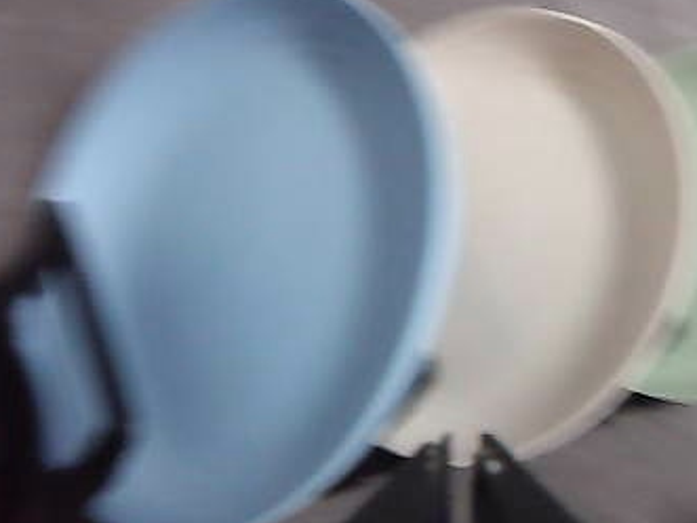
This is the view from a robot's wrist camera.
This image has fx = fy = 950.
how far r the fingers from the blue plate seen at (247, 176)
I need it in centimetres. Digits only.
24.4
